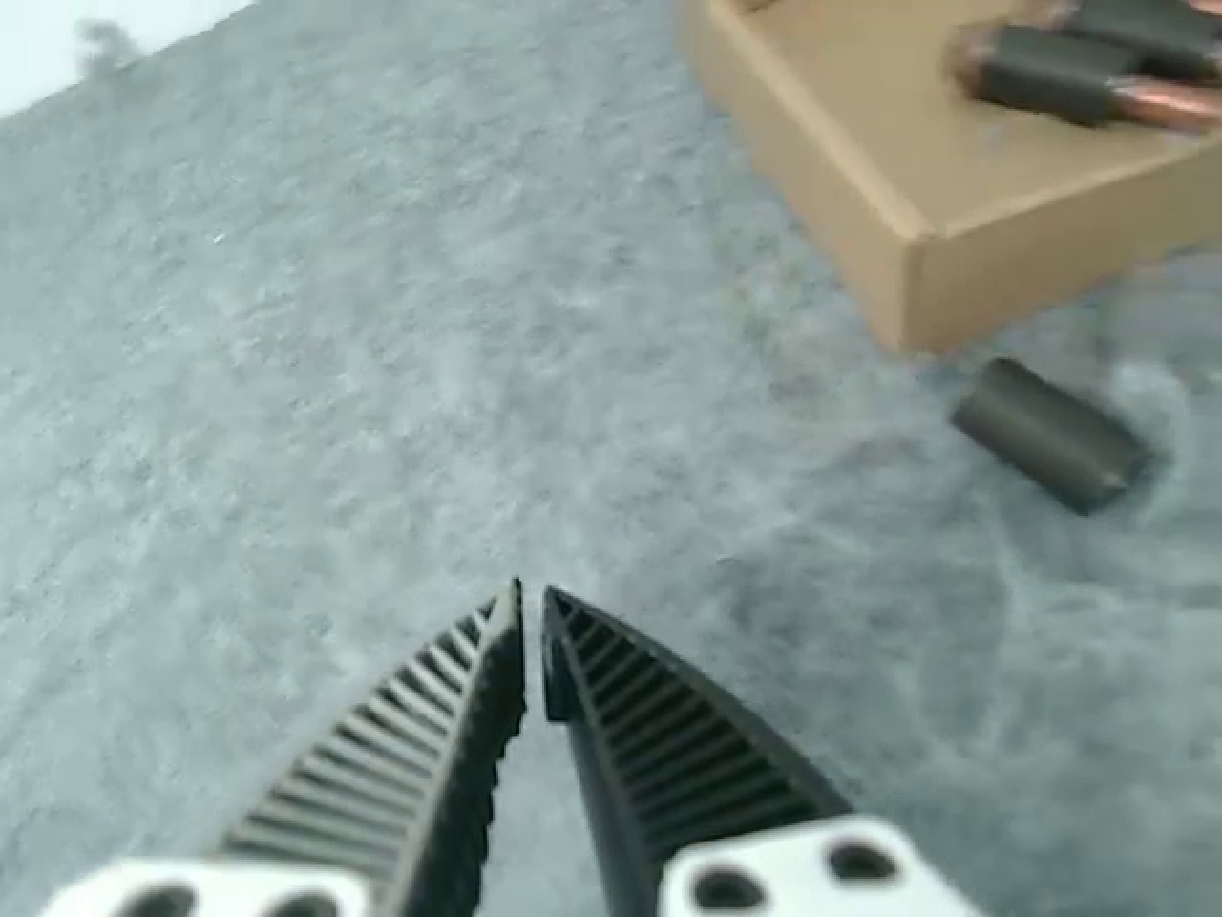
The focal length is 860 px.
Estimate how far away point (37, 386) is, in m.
0.257
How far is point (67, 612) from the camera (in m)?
0.218
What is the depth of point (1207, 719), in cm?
14.2
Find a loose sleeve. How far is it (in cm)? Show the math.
Position in the image: (1051, 432)
Edge pixels: (1026, 476), (1083, 397)
Size in the image = √((1083 − 1026)² + (476 − 397)²) = 97 px
Real size ≈ 1.9 cm
Depth = focal length × real size / size in the image = 860 × 1.9 / 97 = 16.8 cm
